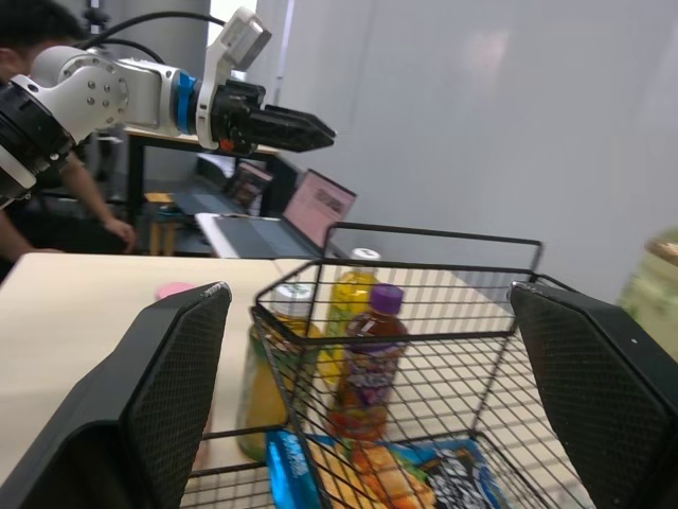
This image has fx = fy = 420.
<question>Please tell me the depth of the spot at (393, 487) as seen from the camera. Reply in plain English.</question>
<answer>Measured from the camera, the spot at (393, 487) is 25.6 cm away.</answer>
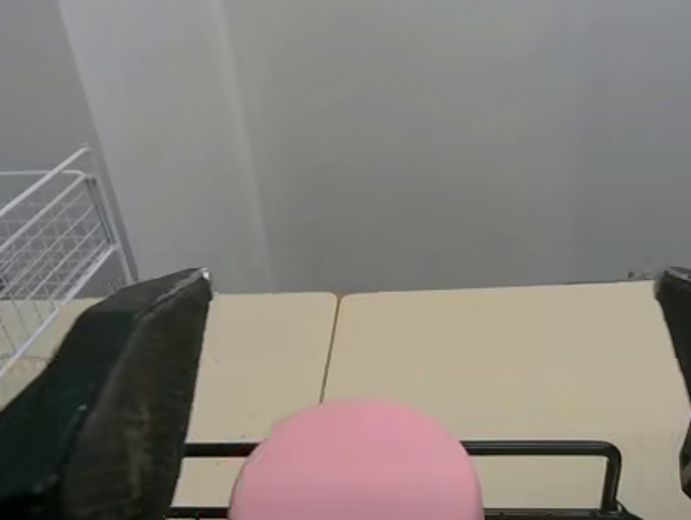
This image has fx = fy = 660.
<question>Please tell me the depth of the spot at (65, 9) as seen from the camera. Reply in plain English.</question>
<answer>Measured from the camera, the spot at (65, 9) is 70.6 cm away.</answer>
